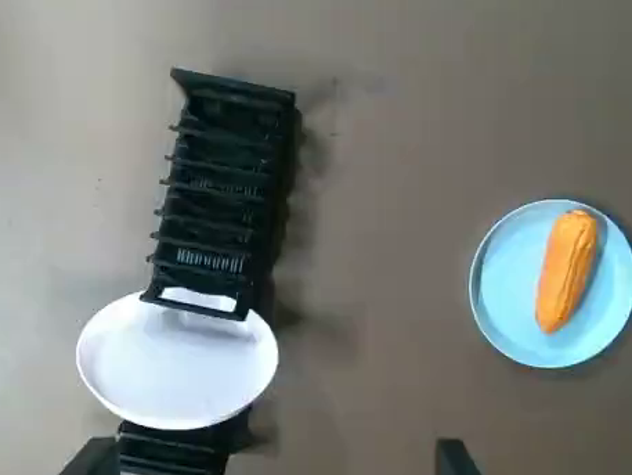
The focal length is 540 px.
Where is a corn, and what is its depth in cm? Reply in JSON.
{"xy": [567, 267], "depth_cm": 55.4}
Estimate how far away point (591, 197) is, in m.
0.587
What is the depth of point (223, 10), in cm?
56.8
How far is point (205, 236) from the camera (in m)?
0.556
